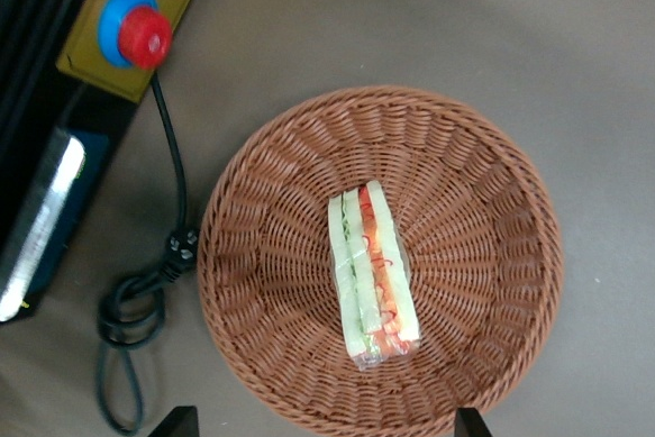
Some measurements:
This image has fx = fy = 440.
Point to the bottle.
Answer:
Can't see any bottle
Can the camera see the basket right now? Answer yes or no.
Answer:
Yes
